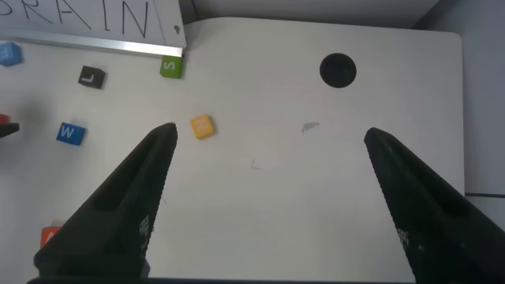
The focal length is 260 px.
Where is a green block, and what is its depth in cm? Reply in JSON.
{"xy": [170, 71], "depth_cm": 40.1}
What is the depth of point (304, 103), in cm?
40.7
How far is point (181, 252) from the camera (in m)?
0.381
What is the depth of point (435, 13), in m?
0.466
